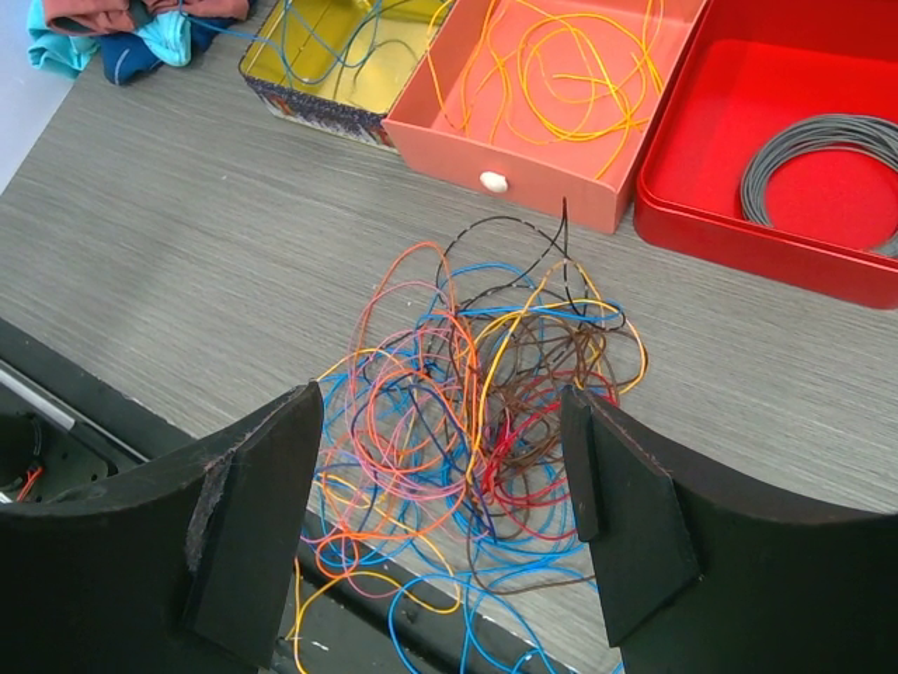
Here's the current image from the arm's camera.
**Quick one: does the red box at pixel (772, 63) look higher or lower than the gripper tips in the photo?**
higher

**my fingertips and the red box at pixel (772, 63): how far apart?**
approx 421 mm

